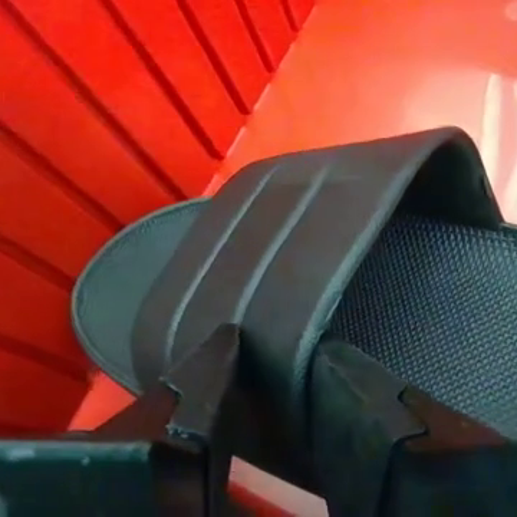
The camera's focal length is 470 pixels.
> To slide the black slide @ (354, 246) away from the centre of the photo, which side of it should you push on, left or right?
left
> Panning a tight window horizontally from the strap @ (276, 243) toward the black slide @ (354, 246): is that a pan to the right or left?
right
